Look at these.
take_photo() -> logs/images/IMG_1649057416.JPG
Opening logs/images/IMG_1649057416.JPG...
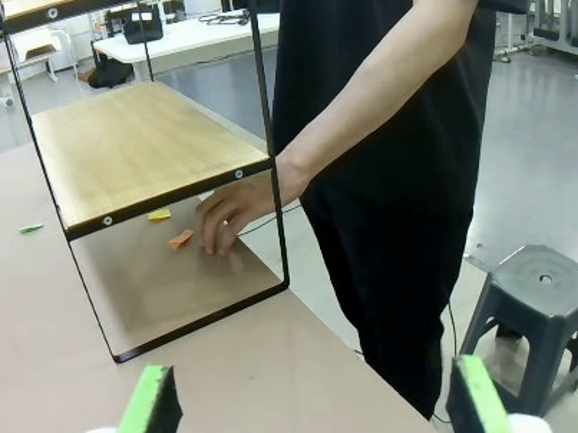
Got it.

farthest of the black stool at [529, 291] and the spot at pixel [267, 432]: The black stool at [529, 291]
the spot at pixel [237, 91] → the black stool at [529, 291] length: 117 in
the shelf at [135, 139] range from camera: 22 in
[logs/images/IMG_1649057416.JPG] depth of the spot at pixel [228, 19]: 90 in
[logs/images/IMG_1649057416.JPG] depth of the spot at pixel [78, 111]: 27 in
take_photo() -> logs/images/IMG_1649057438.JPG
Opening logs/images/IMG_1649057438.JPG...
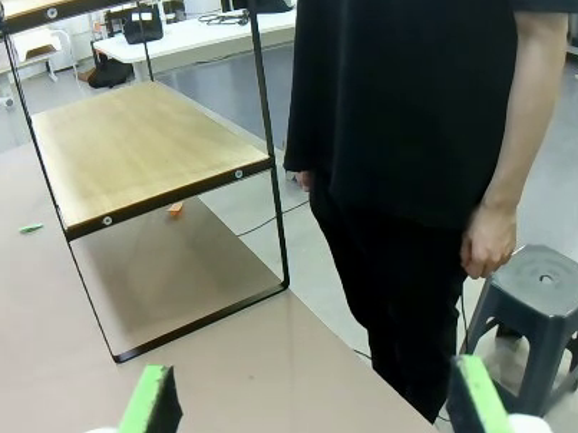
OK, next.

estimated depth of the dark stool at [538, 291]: 44 in
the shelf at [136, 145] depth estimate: 22 in
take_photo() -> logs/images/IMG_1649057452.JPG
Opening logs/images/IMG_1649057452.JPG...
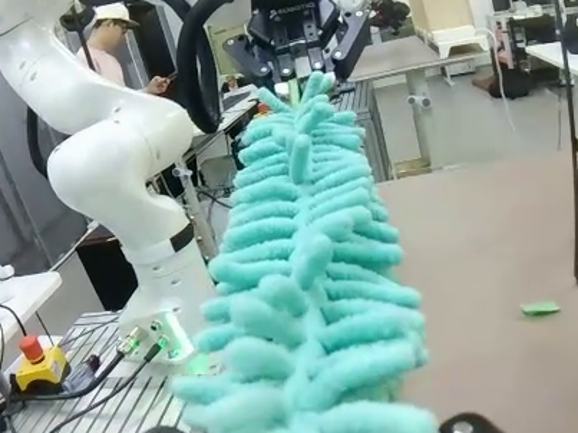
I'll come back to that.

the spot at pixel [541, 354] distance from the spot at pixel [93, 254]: 93 in
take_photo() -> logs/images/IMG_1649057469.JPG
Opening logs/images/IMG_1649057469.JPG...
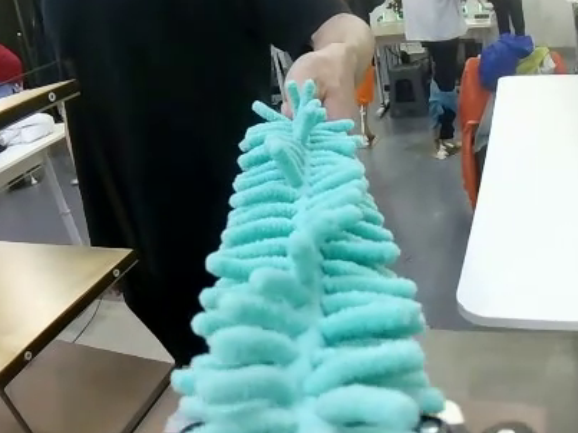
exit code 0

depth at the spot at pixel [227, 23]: 25 in
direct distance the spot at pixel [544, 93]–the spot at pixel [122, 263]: 46 in
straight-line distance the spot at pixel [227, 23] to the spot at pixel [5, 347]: 18 in
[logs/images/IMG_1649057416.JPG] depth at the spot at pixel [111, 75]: 175 in
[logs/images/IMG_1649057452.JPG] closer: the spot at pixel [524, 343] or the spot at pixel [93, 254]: The spot at pixel [524, 343]
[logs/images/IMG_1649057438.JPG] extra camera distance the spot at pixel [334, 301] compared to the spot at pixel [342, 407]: 51 in
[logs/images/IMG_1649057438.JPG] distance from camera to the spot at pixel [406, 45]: 22 in
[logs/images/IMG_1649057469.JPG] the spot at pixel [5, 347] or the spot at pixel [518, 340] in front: The spot at pixel [5, 347]
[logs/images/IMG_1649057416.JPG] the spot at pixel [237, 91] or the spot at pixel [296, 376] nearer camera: The spot at pixel [296, 376]
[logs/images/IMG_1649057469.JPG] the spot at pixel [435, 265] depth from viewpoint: 79 in
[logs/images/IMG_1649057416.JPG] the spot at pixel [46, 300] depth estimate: 23 in
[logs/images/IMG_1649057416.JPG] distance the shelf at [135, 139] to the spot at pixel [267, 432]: 14 in
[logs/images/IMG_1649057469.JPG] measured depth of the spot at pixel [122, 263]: 20 in
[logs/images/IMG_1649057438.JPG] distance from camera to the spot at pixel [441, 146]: 24 in
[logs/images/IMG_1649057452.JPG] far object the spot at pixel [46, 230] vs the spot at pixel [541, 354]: The spot at pixel [46, 230]
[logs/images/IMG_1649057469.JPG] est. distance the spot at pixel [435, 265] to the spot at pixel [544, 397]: 31 in
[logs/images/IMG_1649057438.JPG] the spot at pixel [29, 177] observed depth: 36 in
